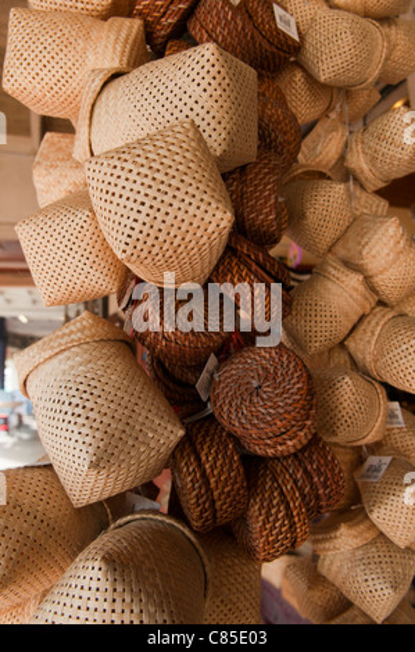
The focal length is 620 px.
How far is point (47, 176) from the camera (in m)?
0.600
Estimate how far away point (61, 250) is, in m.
0.494
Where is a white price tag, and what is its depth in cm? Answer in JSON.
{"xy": [207, 378], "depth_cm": 53.7}
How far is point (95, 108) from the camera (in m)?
0.513
